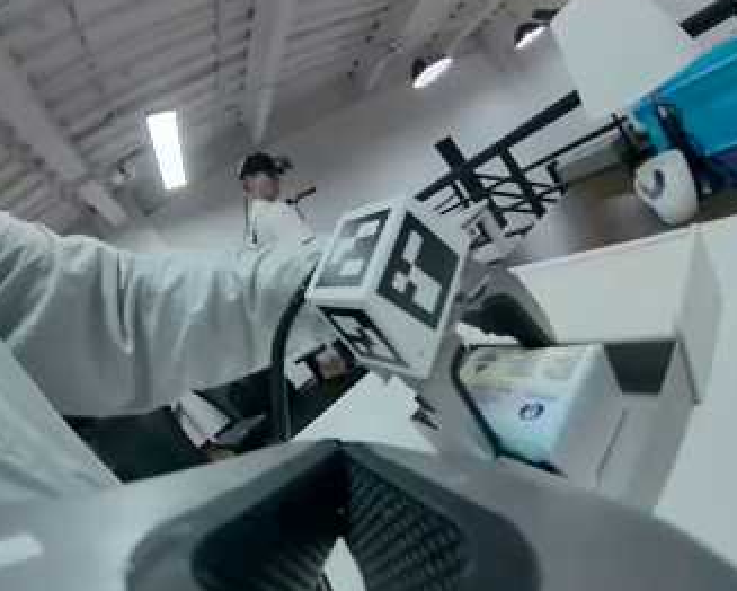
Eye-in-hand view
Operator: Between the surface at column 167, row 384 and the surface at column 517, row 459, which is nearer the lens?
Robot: the surface at column 517, row 459
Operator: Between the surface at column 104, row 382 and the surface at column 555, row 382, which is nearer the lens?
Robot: the surface at column 555, row 382
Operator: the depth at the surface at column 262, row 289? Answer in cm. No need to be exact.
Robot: 27 cm
